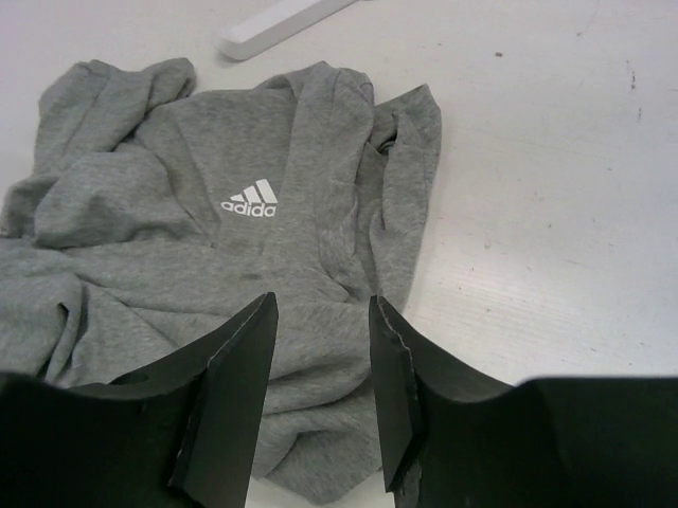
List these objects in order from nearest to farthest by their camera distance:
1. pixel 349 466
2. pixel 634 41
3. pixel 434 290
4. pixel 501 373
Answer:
pixel 349 466 → pixel 501 373 → pixel 434 290 → pixel 634 41

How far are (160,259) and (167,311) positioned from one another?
1.80 inches

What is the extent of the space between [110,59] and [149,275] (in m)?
0.308

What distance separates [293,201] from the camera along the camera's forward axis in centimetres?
33.5

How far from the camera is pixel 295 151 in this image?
34.4cm

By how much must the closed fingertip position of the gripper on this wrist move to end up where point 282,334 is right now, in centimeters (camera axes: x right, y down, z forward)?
(-2.9, 3.0, 10.8)

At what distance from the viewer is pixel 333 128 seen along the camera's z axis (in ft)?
1.092

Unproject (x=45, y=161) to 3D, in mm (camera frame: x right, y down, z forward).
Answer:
(-267, -90, 372)

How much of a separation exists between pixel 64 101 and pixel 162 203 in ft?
0.504

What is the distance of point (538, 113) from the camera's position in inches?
13.41

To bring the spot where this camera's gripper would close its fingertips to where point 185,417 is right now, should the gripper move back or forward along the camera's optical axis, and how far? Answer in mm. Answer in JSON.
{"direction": "back", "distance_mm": 87}

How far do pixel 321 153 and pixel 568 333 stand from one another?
22.0 centimetres

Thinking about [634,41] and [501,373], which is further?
[634,41]

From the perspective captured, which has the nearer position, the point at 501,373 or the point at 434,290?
the point at 501,373

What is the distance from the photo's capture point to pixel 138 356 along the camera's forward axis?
28.1cm

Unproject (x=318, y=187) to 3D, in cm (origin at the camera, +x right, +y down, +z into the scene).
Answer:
(-1.7, -5.7, 32.8)

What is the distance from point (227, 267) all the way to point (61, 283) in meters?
0.114

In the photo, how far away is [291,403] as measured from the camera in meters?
0.228

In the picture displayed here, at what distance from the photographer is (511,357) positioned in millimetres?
264

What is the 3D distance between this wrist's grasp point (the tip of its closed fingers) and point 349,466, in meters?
0.121

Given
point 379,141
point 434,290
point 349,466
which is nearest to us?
point 349,466

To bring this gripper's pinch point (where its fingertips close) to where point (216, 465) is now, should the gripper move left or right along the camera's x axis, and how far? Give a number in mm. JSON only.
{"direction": "left", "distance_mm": 17}

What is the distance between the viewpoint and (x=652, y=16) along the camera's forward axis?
0.367m

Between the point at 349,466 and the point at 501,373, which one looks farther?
the point at 501,373

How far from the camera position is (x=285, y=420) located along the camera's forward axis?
0.219 meters

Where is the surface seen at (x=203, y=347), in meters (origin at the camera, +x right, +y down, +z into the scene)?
(-0.031, 0.020, 0.094)
